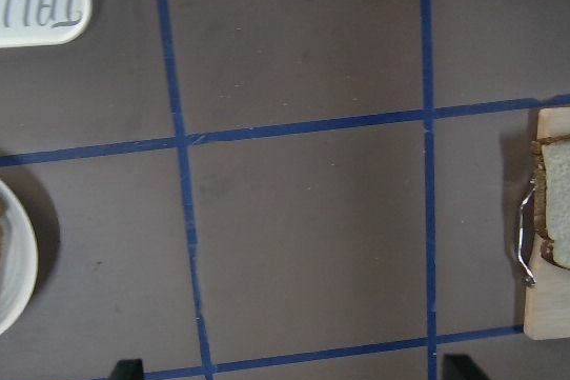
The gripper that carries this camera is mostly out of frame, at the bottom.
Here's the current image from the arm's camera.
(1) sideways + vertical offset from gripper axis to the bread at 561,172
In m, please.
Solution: It's 0.277 meters right and 0.042 meters up.
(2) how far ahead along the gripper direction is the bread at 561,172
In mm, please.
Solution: Approximately 307 millimeters.
